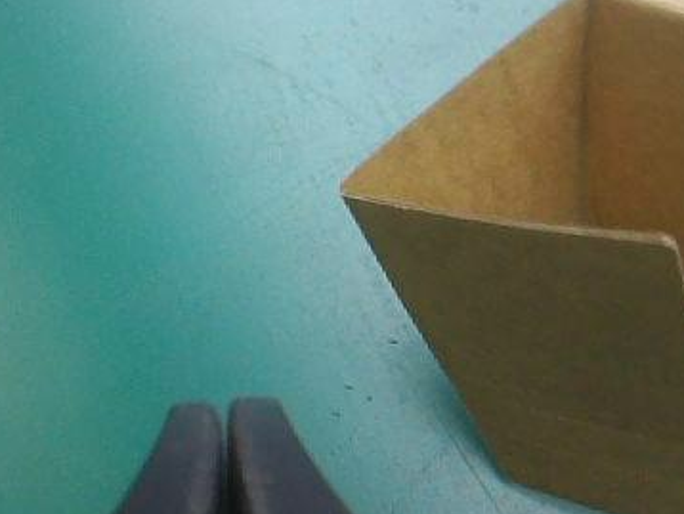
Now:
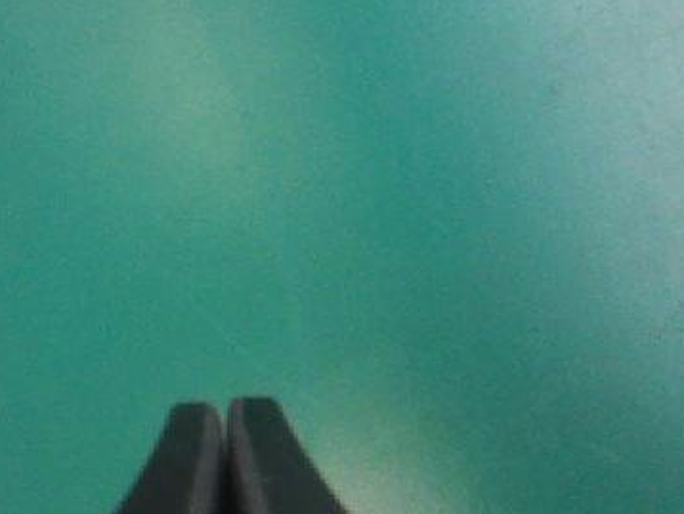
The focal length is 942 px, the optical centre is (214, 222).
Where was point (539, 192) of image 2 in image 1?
[207, 391]
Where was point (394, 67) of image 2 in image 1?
[88, 299]
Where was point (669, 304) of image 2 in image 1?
hidden
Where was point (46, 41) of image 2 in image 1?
out of view
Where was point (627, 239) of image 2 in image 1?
hidden
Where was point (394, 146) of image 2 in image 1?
[93, 363]
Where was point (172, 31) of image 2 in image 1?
out of view
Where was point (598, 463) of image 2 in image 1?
out of view
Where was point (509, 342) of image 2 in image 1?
out of view
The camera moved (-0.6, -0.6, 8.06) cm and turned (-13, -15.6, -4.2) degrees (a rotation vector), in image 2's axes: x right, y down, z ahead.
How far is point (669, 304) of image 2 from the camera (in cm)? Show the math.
Match in image 1: hidden, so can't triangulate
Estimated depth ≈ 33.0 cm
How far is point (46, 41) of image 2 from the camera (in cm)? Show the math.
Match in image 1: out of view, so can't triangulate
Estimated depth ≈ 49.0 cm
